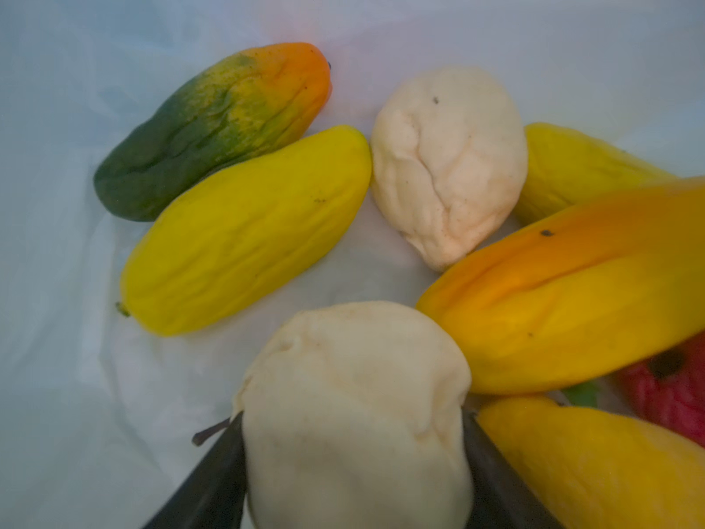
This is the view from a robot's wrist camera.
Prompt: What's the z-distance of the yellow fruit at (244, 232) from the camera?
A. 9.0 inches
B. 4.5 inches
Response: B

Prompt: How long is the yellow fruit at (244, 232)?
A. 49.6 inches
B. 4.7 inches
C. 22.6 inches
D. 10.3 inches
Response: B

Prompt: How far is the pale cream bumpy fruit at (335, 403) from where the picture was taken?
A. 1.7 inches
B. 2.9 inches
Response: B

